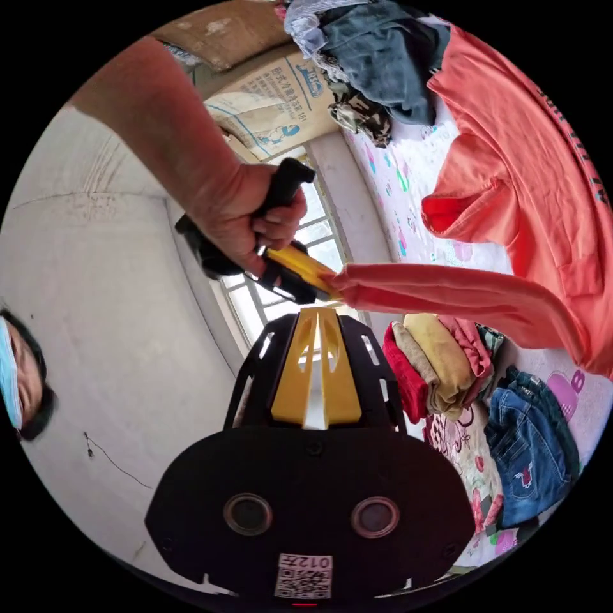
what's the real distance the surface at (388, 255) to the surface at (183, 271)
In meters, please. Reply in plain English.
The vector from the surface at (388, 255) to the surface at (183, 271) has a length of 3.17 meters.

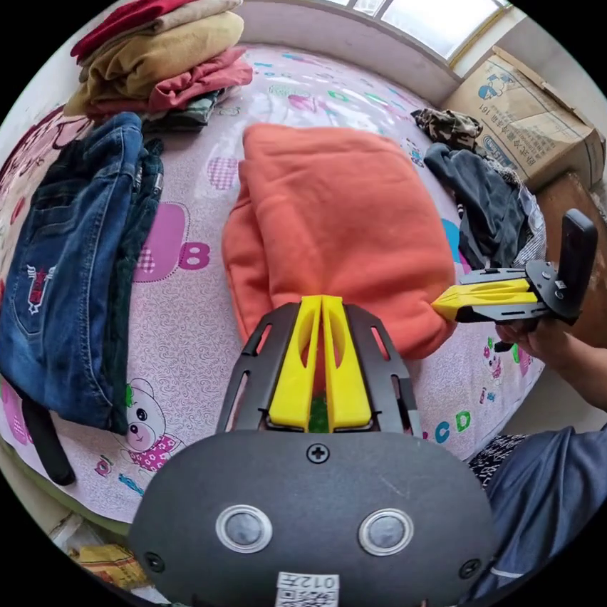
what's the real distance the surface at (213, 218) to the surface at (206, 386)
In meters, please. Reply in plain English.
The vector from the surface at (213, 218) to the surface at (206, 386) has a length of 0.24 meters.

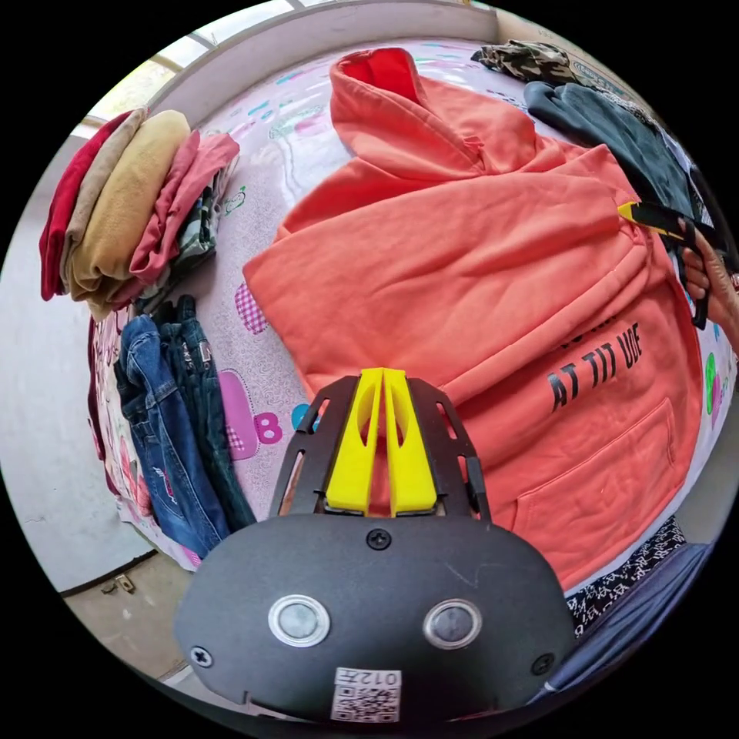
what's the real distance the surface at (292, 191) to the surface at (243, 423)
In meters, please. Reply in plain English.
The vector from the surface at (292, 191) to the surface at (243, 423) has a length of 0.36 meters.

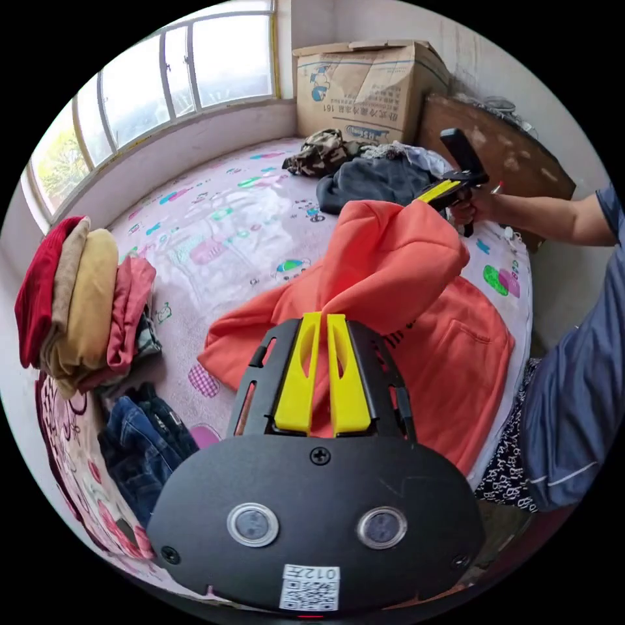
what's the real distance the surface at (182, 253) to the surface at (474, 309)
In meters, please. Reply in plain English.
The vector from the surface at (182, 253) to the surface at (474, 309) has a length of 0.99 meters.

